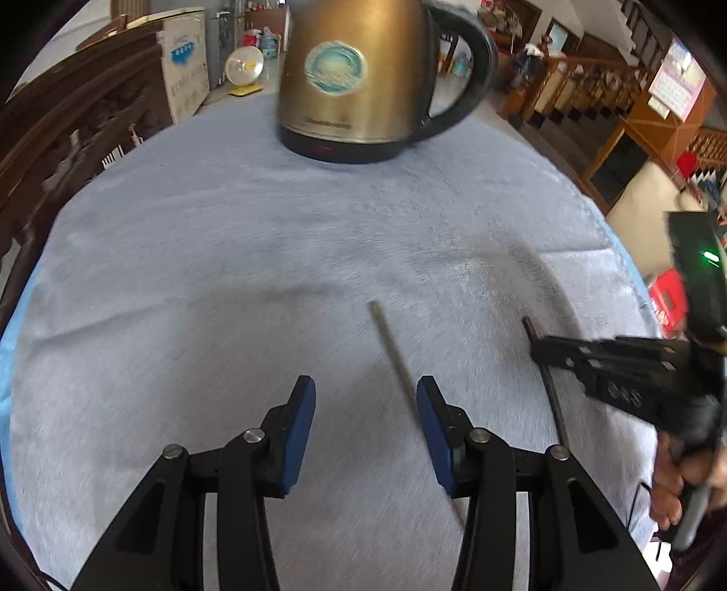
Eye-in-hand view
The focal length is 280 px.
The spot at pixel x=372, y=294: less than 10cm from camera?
No.

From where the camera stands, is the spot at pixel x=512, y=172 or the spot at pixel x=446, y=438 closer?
The spot at pixel x=446, y=438.

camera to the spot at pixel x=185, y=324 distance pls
Approx. 15.4cm.

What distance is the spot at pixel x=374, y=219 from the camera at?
Approx. 21.8cm.

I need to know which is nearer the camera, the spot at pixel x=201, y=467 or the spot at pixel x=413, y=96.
The spot at pixel x=201, y=467.

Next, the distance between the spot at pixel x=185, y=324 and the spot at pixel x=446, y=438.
Approx. 16.3cm.

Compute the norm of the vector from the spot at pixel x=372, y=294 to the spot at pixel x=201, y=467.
Approx. 14.6cm.

